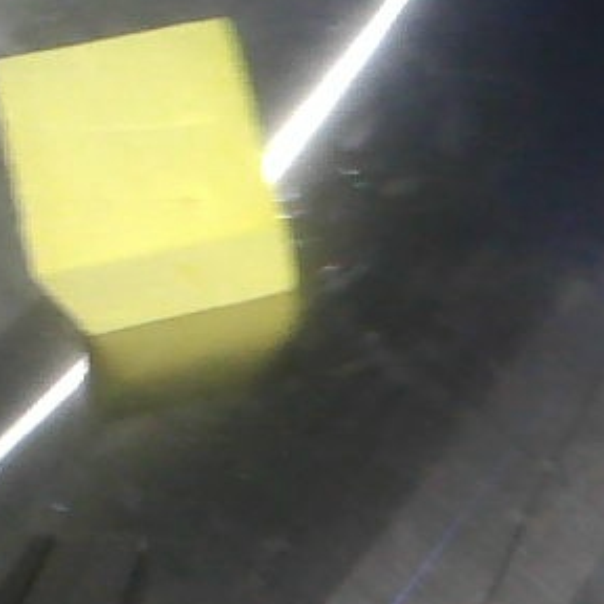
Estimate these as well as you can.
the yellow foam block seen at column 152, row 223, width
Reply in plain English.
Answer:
The estimated width of the yellow foam block seen at column 152, row 223 is 6.1 centimetres.
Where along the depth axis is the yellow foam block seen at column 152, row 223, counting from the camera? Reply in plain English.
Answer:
The distance between the lens and the yellow foam block seen at column 152, row 223 is 25.8 centimetres.
